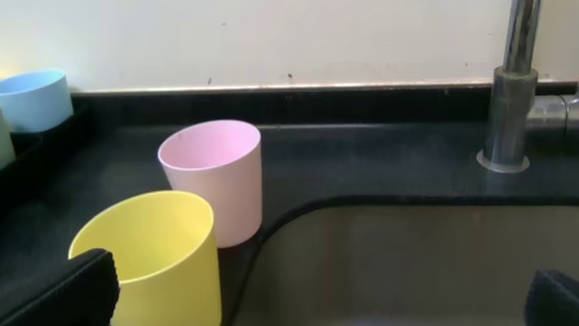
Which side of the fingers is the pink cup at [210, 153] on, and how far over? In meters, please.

0.093 to the left

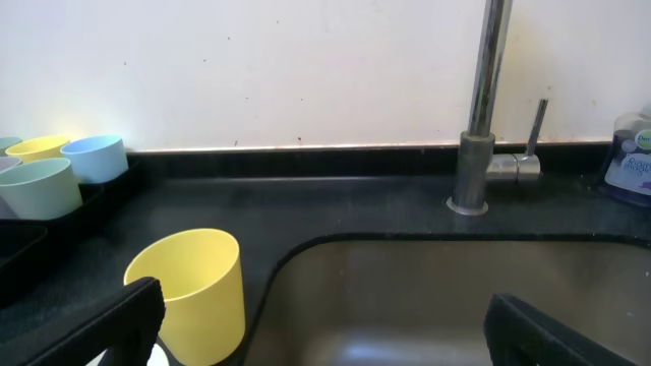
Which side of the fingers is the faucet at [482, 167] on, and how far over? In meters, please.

0.174 to the right

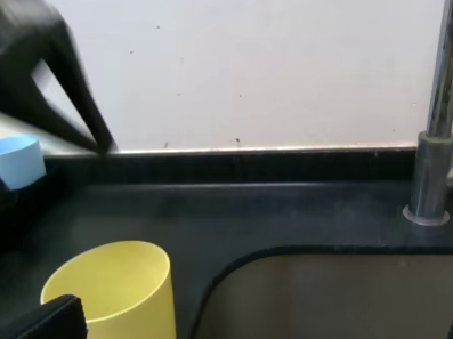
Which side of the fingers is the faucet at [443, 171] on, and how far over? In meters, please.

0.174 to the right

